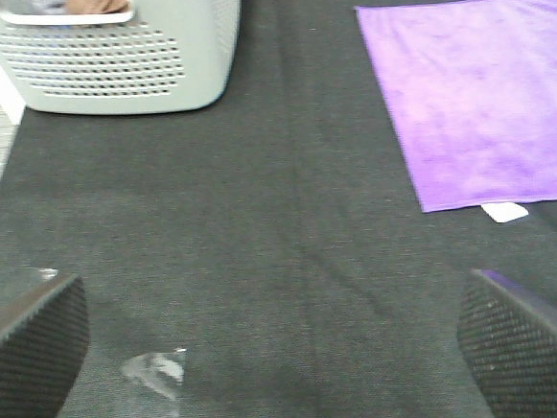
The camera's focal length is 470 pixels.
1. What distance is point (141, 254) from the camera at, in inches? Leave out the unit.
15.6
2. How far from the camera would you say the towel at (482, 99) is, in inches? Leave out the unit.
19.9
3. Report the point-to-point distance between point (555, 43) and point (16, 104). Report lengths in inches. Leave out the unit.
23.8
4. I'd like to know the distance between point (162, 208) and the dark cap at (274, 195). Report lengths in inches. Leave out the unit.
not in view
